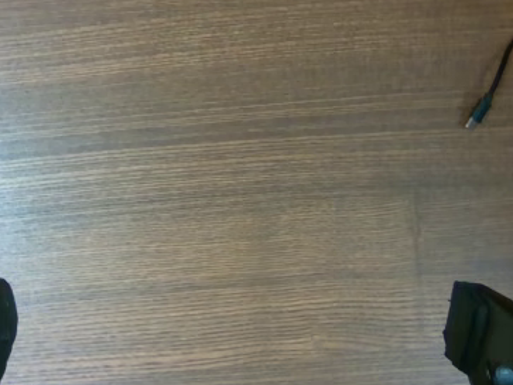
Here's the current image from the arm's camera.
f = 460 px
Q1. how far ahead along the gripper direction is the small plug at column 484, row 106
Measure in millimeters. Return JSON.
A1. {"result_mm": 231}

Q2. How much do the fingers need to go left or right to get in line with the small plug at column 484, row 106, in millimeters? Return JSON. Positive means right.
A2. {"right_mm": 172}

